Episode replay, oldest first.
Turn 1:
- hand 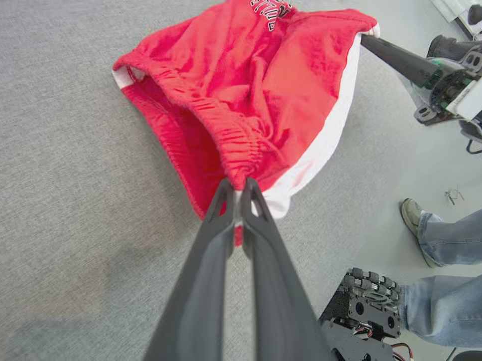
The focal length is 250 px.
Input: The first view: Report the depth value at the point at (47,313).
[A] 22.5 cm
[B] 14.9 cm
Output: [B] 14.9 cm
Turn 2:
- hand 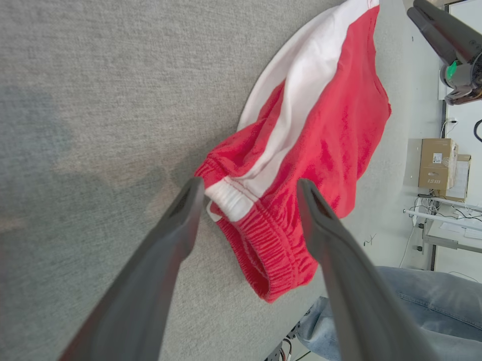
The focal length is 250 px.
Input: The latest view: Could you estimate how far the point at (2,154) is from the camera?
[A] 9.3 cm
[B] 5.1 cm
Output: [A] 9.3 cm
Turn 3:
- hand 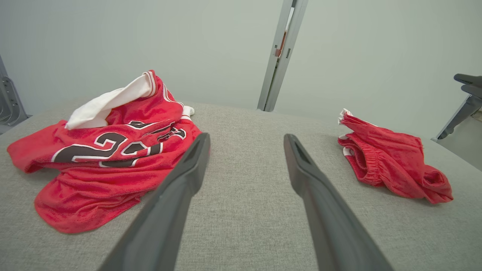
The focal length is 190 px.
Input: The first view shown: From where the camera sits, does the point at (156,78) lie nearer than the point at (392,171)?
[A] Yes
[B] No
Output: [A] Yes
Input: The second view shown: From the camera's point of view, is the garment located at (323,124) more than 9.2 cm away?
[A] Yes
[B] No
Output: [A] Yes
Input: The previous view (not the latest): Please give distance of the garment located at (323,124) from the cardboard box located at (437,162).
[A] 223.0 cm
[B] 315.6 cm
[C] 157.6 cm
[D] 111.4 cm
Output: [B] 315.6 cm
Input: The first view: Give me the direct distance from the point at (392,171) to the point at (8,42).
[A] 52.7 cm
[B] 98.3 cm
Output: [A] 52.7 cm
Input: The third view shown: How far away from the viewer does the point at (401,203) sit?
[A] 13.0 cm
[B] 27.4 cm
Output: [B] 27.4 cm
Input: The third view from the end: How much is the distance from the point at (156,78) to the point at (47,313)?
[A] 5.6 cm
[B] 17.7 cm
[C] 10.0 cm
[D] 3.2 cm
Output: [B] 17.7 cm
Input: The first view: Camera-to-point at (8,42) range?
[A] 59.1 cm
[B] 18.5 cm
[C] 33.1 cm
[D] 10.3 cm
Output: [B] 18.5 cm
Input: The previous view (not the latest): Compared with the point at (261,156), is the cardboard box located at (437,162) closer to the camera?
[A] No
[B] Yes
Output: [A] No
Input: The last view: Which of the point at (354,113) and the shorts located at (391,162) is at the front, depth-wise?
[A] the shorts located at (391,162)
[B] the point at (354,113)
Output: [A] the shorts located at (391,162)
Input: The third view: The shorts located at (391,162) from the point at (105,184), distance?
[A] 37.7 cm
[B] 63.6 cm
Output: [A] 37.7 cm
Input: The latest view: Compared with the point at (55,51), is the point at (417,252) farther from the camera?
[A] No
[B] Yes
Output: [A] No
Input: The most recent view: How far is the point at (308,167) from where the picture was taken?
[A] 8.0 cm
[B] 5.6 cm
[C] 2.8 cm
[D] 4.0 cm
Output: [A] 8.0 cm
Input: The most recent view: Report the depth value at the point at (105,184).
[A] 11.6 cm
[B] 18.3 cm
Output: [B] 18.3 cm
